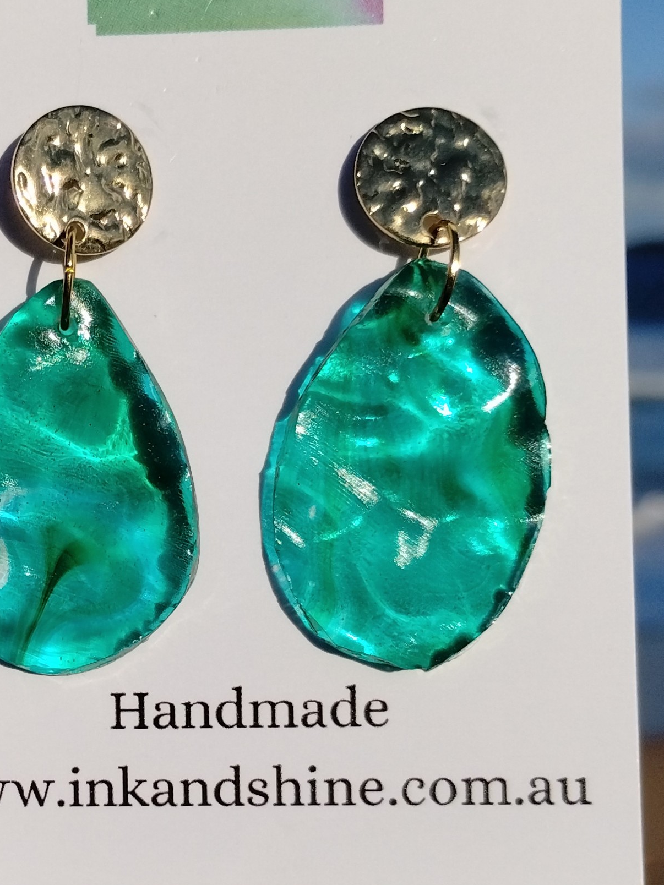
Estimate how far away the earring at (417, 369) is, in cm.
8.4
